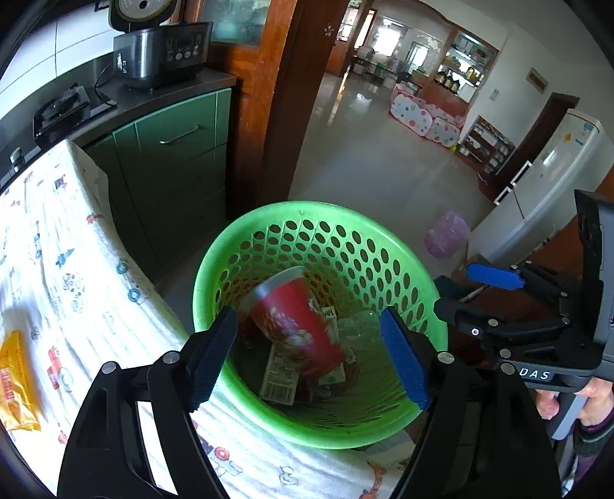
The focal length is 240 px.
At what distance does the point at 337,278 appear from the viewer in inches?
14.63

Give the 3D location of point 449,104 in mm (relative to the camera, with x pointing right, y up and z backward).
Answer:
(2405, 2451, -2970)

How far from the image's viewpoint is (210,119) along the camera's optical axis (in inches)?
23.70

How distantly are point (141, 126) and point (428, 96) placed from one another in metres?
4.448

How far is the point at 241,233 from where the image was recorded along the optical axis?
0.779 ft

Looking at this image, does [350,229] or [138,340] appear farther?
[350,229]

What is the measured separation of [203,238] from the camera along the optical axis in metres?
0.994

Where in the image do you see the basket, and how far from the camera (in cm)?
(387, 237), 30.4 cm

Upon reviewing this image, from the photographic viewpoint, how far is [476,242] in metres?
1.433

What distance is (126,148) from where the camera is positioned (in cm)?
41.5

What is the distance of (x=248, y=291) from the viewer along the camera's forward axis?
0.311m

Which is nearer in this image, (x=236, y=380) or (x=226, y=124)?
(x=236, y=380)

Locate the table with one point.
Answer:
(76,292)

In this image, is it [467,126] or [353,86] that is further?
[353,86]

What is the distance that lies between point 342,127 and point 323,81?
1883 mm

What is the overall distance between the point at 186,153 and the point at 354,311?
64.3 centimetres

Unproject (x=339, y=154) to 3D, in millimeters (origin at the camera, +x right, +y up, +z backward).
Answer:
(254, 775, -1860)

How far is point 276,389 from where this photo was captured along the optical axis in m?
0.242

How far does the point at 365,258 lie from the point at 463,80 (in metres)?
4.565
